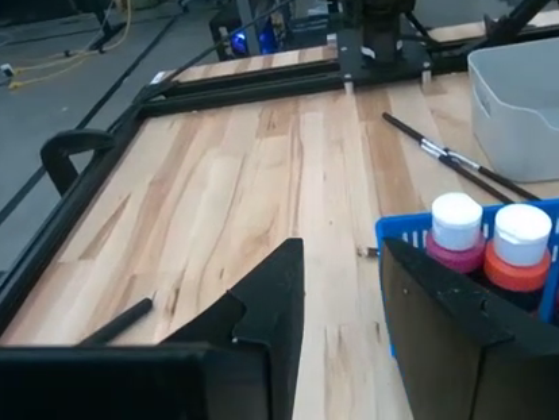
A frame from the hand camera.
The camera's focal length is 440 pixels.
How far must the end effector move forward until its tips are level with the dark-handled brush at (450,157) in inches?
13.1 inches.

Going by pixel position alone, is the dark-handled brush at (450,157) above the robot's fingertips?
Yes.

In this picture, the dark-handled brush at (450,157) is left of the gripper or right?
Right.

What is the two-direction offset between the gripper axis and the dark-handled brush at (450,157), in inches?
5.3 inches right, 2.9 inches down.

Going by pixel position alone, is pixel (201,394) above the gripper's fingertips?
No.

